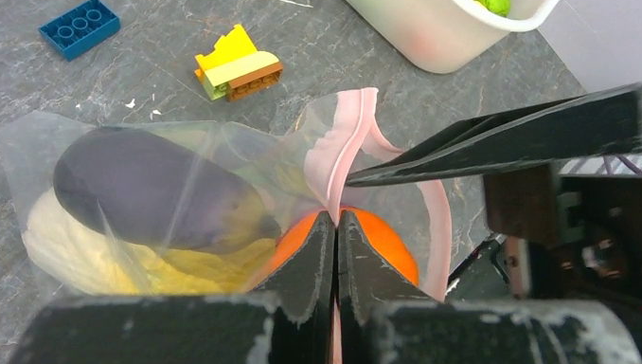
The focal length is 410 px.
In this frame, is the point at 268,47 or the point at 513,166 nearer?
the point at 513,166

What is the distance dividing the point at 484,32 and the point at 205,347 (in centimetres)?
46.6

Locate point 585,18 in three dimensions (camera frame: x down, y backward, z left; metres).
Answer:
(-0.264, -0.626, -0.428)

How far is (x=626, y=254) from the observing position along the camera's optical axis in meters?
0.153

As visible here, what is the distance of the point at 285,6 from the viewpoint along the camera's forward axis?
51.0cm

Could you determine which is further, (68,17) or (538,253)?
(68,17)

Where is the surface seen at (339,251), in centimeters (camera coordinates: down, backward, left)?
(1.9, -11.3, -0.5)

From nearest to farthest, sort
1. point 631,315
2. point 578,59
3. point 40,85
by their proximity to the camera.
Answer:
1. point 631,315
2. point 40,85
3. point 578,59

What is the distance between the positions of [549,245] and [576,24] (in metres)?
0.635

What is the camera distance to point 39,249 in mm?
357

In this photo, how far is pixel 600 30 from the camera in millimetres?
619

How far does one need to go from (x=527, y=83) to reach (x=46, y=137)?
622 mm

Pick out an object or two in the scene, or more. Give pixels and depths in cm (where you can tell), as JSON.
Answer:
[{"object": "pink zipper", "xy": [351, 130], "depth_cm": 16.3}, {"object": "purple eggplant", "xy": [143, 186]}]

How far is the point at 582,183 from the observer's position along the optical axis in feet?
0.549

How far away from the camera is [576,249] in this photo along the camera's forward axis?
0.176 metres

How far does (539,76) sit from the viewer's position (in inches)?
24.46

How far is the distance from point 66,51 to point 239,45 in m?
0.162

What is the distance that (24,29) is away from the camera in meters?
0.408
